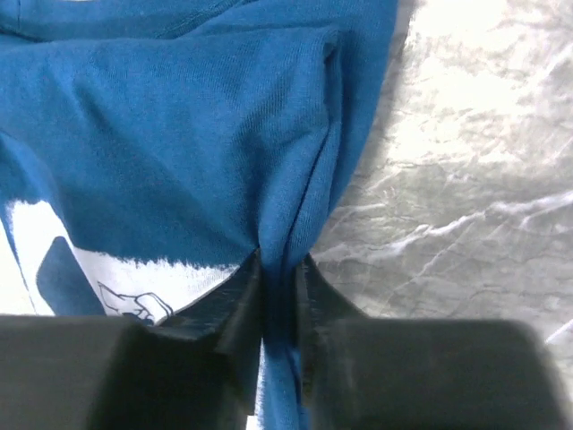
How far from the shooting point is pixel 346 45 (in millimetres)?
107

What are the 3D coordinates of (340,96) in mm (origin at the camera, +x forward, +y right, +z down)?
(111, 15, -37)

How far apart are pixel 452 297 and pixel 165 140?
124mm

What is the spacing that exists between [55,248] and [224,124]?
14.8cm

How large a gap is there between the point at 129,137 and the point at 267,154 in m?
0.063

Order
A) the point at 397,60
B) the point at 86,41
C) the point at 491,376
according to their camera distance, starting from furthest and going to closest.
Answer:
the point at 86,41, the point at 397,60, the point at 491,376

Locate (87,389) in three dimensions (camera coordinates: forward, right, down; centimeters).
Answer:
(3.0, -1.8, 1.5)

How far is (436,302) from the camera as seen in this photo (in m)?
0.133

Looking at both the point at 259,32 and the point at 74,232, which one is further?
the point at 74,232

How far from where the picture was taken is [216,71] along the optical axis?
4.64 inches

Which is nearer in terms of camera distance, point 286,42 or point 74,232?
point 286,42

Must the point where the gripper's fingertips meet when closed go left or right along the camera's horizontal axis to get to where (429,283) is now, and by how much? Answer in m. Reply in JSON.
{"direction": "right", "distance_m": 0.056}

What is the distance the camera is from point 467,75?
0.333ft

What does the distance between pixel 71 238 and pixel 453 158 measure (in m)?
0.182

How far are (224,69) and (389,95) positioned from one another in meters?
0.055

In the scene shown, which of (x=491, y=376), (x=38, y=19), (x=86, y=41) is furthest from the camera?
(x=38, y=19)

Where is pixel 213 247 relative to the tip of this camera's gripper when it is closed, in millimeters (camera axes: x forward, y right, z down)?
(0, -29, -4)

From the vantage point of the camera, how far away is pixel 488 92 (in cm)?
10.1

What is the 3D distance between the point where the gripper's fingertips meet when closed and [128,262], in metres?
0.078

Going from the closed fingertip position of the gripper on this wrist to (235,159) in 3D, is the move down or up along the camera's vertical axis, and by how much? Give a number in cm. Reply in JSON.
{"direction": "up", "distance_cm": 3.8}

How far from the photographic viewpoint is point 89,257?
179mm

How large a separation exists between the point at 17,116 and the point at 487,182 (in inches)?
7.55

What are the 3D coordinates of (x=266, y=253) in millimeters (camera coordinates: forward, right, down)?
(127, -10, 15)

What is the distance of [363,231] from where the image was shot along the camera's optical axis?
0.135m

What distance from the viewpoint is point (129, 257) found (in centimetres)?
16.8

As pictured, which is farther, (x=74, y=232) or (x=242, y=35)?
(x=74, y=232)

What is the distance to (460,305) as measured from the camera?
129 millimetres
